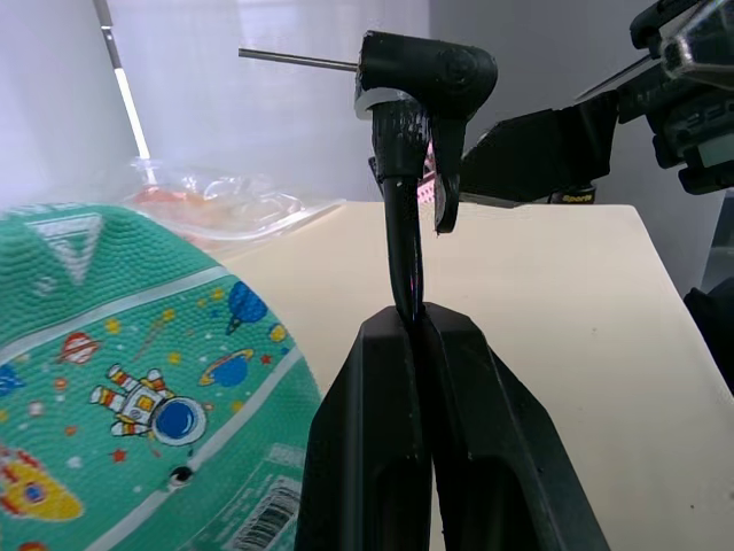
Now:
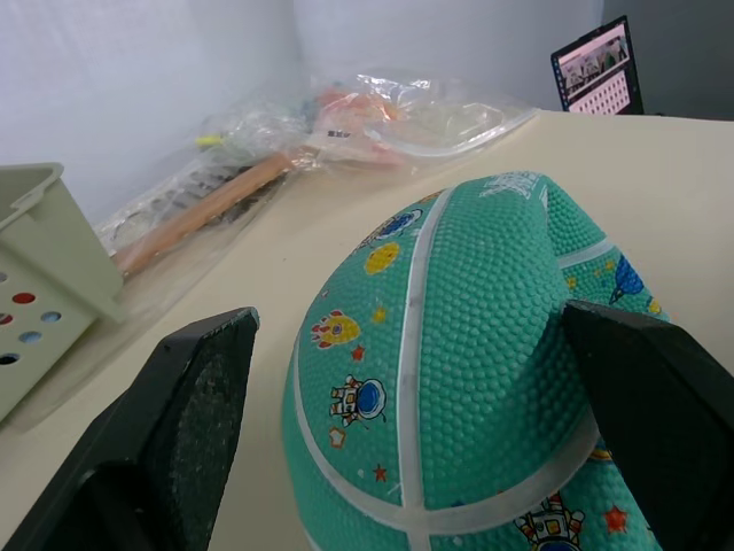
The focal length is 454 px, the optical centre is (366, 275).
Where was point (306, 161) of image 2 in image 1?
hidden
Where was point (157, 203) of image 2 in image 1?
out of view
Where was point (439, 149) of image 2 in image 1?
[233, 232]
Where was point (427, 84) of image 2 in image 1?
[234, 179]
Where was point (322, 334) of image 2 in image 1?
moved
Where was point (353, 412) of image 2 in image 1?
on the gripper
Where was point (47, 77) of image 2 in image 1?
out of view
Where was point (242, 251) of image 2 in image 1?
out of view
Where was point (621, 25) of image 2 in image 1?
hidden
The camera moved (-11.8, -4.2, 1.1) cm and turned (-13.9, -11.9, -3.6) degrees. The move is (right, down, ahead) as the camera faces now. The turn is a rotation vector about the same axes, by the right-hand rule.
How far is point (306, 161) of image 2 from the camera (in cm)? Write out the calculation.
Match in image 1: hidden, so can't triangulate
Estimated depth ~ 48.1 cm
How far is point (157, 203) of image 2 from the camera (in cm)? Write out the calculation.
Match in image 1: out of view, so can't triangulate
Estimated depth ~ 48.7 cm
